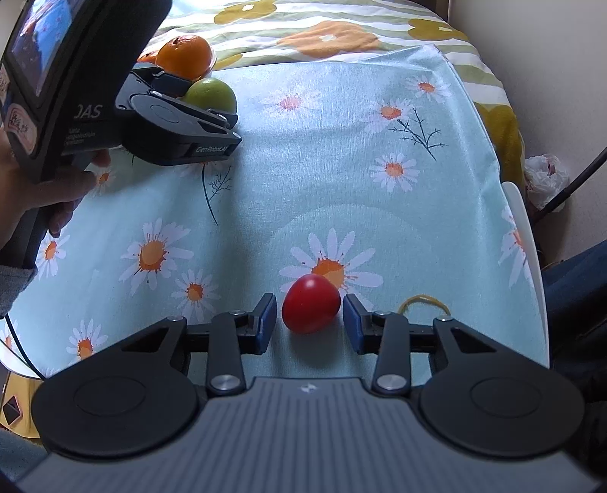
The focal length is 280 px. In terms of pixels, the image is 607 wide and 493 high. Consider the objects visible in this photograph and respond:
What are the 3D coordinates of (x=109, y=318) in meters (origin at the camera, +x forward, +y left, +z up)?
(0.174, 0.154, -0.067)

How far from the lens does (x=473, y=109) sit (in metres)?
0.226

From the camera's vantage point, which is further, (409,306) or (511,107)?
(511,107)

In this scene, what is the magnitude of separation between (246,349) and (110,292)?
0.163 metres

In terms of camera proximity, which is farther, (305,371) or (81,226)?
(81,226)

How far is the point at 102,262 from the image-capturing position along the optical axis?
198 millimetres

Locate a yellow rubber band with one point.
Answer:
(426, 300)

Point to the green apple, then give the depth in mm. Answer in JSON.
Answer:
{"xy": [212, 95], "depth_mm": 218}

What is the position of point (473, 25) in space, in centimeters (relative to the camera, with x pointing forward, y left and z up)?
(76.0, -67.6, 84.6)

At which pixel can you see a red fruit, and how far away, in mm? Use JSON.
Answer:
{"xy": [311, 303], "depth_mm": 134}

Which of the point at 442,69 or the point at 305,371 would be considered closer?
the point at 305,371

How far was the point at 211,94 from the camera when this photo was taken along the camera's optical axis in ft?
0.715

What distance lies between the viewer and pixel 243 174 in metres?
0.225

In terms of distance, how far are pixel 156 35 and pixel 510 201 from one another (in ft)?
4.343

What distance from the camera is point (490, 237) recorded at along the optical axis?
0.170 meters

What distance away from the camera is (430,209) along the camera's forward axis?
0.641ft

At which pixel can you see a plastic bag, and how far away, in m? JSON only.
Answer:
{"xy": [546, 178], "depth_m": 0.503}

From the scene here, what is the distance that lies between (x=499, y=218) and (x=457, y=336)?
12.9cm

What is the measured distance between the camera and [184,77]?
0.765 ft

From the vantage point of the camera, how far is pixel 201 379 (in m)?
0.137

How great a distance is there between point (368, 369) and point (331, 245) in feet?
0.276
